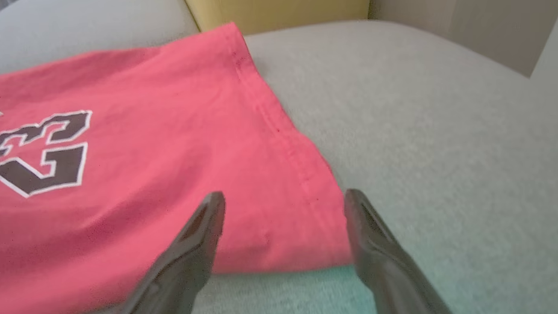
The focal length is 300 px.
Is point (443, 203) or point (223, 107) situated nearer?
point (443, 203)

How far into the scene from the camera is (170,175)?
0.172 meters

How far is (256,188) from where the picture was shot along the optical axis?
0.518ft

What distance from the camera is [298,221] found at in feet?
0.468

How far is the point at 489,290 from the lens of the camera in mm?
126

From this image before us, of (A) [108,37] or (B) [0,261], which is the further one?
(A) [108,37]

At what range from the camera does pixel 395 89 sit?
0.253 metres

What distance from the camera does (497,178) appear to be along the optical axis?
0.572 ft

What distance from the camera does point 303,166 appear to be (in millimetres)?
167

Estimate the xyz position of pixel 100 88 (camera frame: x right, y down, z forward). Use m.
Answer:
(-0.158, -0.061, 0.265)

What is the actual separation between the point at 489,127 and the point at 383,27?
256mm

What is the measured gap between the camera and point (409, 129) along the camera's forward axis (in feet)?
0.687

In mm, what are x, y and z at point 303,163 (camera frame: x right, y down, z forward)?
(14, 4, 169)

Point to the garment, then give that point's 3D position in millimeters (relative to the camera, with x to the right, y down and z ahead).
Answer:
(136, 135), at (-99, -15, 208)

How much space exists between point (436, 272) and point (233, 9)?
0.497m

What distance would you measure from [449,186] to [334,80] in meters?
0.137

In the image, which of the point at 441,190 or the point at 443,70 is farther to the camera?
the point at 443,70

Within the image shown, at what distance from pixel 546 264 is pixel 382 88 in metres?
0.166
